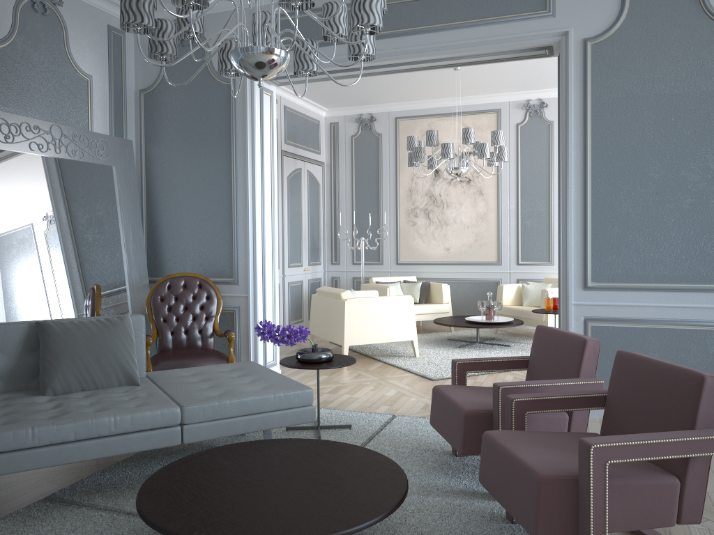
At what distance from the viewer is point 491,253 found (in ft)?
24.1

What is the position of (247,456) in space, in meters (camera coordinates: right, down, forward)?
(-0.41, 0.74, 2.29)

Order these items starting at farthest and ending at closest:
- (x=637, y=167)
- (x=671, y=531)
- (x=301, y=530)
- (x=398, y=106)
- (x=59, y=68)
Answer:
(x=398, y=106) > (x=59, y=68) > (x=637, y=167) > (x=671, y=531) > (x=301, y=530)

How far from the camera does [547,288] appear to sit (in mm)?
6579

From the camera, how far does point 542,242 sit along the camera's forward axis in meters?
7.14

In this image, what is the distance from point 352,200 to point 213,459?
5867 millimetres

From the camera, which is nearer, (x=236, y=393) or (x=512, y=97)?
(x=236, y=393)

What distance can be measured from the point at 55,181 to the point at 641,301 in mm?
3556

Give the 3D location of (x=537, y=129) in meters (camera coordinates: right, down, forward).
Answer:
(2.08, -1.46, 7.13)

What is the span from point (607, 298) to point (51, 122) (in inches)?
138

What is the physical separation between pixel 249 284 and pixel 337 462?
7.45ft

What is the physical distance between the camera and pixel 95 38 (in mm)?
4242

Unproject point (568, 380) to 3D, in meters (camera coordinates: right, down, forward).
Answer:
(0.85, 0.50, 2.49)

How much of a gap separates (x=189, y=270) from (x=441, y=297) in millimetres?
3244

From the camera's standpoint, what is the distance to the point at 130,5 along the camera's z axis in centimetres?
212

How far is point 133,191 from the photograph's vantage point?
4461mm

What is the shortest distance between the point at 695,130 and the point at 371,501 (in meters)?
2.73

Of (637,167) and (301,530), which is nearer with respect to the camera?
(301,530)

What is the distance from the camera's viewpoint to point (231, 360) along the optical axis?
3.89m

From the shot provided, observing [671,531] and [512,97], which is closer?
[671,531]

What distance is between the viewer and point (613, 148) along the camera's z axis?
11.5 ft

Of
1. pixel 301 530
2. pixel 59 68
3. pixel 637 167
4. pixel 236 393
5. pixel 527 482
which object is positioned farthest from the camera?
pixel 59 68

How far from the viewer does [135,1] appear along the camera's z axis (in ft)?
6.98
